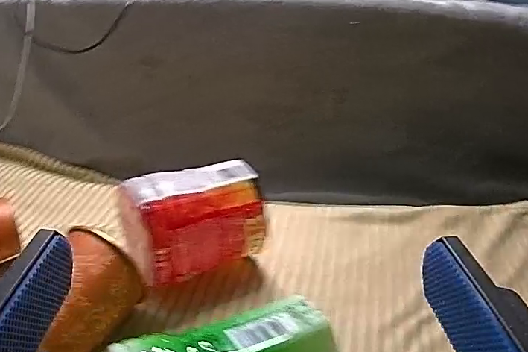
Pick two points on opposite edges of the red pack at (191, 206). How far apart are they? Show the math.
True size ~ 7.8 cm
Opposite edges: (182, 170), (209, 274)
Apparent size = sqrt((209 - 182)**2 + (274 - 170)**2) = 107 px
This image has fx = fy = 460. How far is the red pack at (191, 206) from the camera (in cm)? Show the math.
Distance from the camera = focal length * true size / apparent size = 460 * 7.8 / 107 = 33.5 cm
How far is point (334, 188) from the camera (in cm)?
48.3
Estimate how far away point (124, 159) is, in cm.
51.3
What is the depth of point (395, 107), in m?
0.448
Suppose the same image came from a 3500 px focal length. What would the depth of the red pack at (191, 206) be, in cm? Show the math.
Distance from the camera = focal length * true size / apparent size = 3500 * 7.8 / 107 = 255.1 cm
